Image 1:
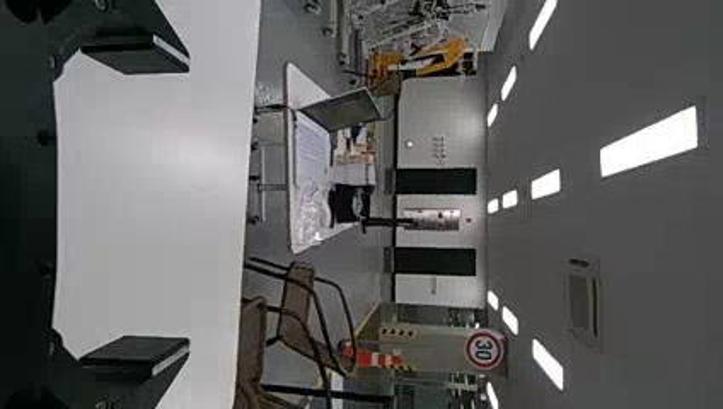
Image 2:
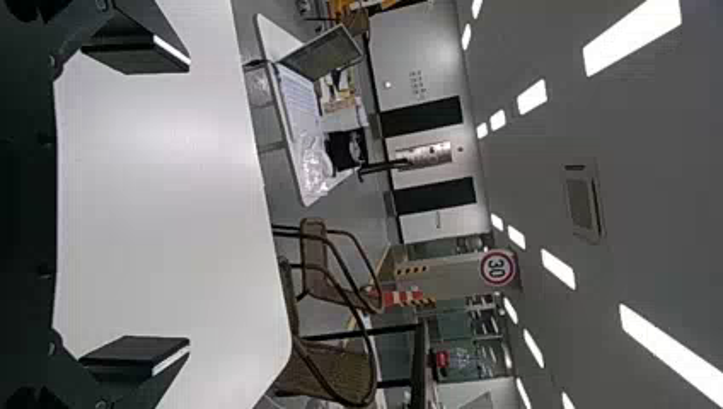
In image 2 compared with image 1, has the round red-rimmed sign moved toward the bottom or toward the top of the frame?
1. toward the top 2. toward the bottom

1

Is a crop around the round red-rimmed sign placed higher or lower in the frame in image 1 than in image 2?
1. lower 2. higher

1

